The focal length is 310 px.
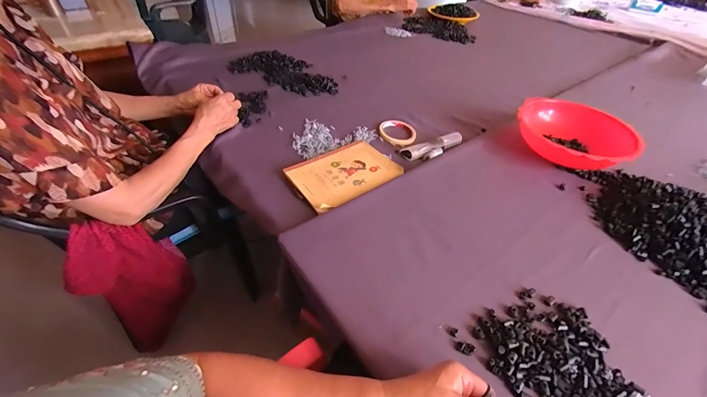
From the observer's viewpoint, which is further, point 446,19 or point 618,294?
point 446,19

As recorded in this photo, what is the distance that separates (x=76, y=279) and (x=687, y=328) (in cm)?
97.9

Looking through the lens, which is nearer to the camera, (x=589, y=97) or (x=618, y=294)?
(x=618, y=294)

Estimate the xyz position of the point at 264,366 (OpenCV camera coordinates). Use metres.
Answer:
(-0.092, 0.174, 0.323)

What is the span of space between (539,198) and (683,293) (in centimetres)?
24.9

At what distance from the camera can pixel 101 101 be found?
64.2cm

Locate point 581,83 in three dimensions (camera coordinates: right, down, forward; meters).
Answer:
(0.796, -0.403, 1.090)

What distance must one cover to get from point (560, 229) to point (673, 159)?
1.622ft

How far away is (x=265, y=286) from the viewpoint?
95.1 centimetres

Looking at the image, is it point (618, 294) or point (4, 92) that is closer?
point (4, 92)

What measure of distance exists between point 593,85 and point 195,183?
1.30 metres

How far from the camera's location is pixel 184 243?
2.497ft

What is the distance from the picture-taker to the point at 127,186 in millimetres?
518

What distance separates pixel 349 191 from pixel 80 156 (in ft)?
1.43

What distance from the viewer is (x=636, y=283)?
0.50 meters

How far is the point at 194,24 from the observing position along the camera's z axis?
1.71 metres

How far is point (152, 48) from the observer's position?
979 mm

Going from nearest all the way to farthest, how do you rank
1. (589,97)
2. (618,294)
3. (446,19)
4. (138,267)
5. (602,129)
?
(618,294)
(138,267)
(602,129)
(589,97)
(446,19)

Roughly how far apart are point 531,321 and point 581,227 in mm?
259

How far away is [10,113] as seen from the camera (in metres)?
0.41

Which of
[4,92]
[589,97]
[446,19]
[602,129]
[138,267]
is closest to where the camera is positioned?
[4,92]

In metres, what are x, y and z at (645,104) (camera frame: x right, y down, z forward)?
(0.945, -0.303, 1.008)

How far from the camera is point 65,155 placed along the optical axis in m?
0.46
